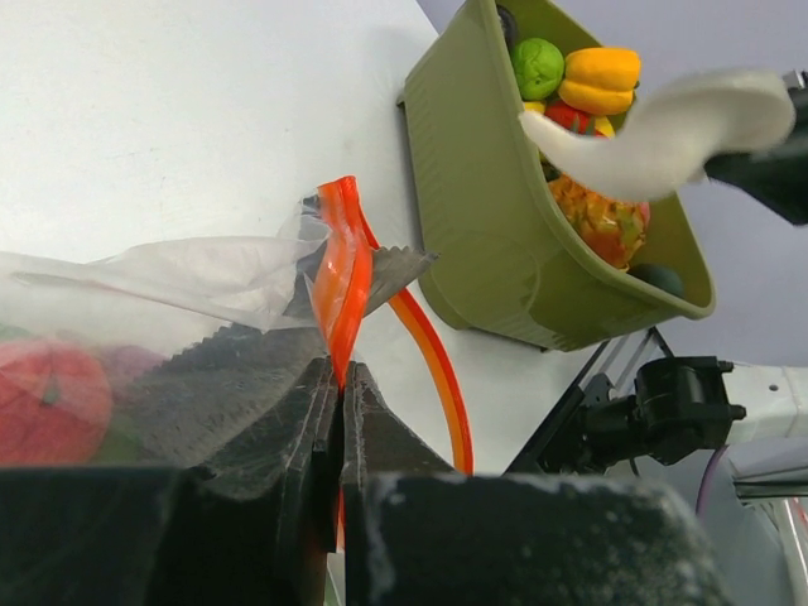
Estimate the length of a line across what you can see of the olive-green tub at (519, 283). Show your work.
Physical size ≈ 35.1 cm
Edges: (404, 91), (628, 333)
Size in pixels = sqrt((628 - 404)^2 + (333 - 91)^2) = 330 px
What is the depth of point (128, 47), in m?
0.447
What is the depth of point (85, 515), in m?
0.032
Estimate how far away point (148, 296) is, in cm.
36.0
